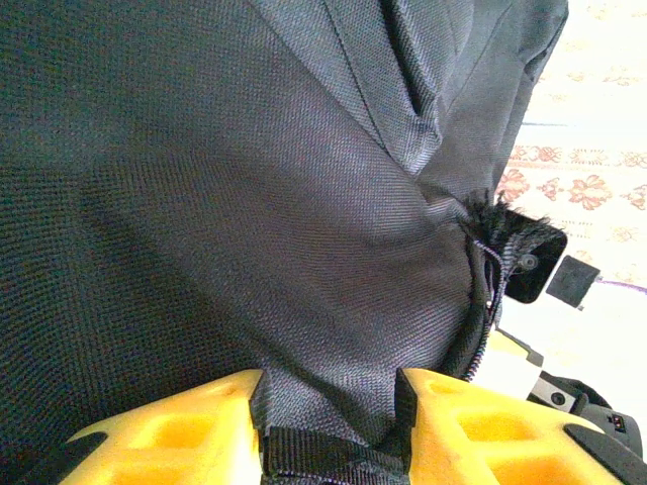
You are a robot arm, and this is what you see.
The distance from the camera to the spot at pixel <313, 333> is 0.101 m.
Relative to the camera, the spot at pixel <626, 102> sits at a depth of 0.646 m.
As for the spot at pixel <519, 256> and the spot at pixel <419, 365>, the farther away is the spot at pixel <519, 256>.
